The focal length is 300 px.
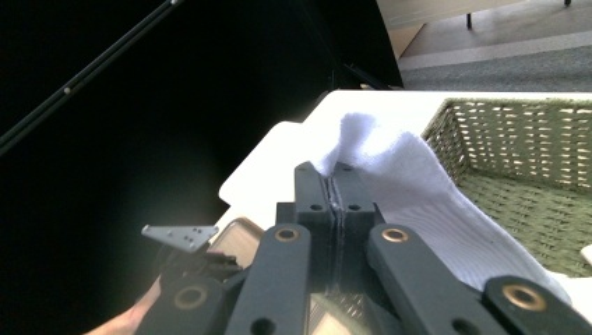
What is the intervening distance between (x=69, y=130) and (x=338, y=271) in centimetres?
131.2

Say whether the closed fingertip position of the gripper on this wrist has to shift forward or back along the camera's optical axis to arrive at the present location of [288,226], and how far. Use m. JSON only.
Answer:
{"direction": "back", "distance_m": 0.039}

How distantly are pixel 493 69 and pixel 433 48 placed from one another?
467mm

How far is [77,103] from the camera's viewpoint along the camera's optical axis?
1085 millimetres

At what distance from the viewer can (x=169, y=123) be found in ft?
4.21

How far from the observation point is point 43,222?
1105 millimetres

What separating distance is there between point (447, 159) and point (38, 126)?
49.98 inches

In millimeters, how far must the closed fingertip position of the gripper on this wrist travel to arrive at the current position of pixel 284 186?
425

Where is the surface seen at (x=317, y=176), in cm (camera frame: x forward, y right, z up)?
(10.2, 0.8, -0.3)

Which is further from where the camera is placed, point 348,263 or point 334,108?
point 334,108

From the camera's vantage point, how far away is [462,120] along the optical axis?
1.131 ft

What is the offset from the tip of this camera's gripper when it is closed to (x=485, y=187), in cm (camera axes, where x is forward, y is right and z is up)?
(25.1, 22.1, -1.7)

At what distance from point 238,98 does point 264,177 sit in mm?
935

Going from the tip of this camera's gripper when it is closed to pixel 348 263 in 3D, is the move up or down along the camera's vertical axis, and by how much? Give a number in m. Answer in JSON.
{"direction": "down", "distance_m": 0.018}

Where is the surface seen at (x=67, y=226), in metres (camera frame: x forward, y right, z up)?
(1.152, -0.871, -0.229)

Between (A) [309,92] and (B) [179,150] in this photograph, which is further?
(A) [309,92]

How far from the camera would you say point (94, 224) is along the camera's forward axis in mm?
1200

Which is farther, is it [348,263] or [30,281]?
[30,281]

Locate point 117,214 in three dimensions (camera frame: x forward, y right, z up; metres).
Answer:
(1.243, -0.729, -0.194)

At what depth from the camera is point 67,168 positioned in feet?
3.64

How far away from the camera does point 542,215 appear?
310 mm

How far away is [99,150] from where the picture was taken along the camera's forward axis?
45.49 inches

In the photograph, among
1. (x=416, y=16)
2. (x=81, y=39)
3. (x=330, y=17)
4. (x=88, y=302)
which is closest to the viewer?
(x=81, y=39)

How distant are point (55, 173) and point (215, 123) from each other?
633 millimetres

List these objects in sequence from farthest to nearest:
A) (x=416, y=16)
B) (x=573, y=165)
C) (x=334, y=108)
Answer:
(x=416, y=16)
(x=334, y=108)
(x=573, y=165)

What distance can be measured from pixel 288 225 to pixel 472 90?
1.61 metres

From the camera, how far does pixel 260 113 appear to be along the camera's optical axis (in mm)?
1516
